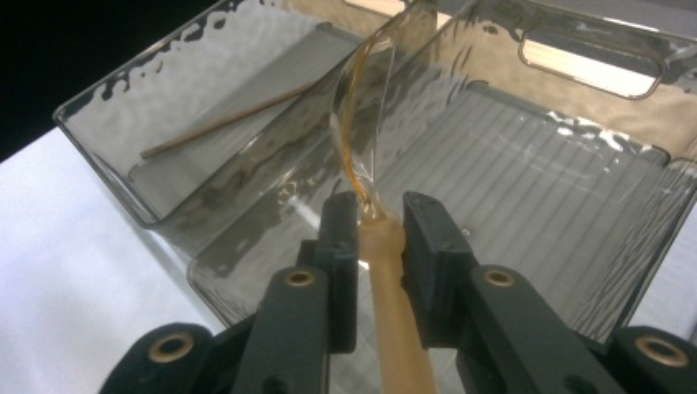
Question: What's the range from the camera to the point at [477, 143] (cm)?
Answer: The point at [477, 143] sits about 26.7 centimetres away.

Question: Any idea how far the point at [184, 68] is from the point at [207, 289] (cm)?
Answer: roughly 22.0 centimetres

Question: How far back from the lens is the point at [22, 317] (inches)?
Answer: It's about 10.1 inches away.

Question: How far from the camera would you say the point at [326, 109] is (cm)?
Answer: Maybe 23.3 centimetres.

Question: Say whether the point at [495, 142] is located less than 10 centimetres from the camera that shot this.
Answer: Nope.

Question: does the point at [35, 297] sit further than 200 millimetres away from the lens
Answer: Yep.

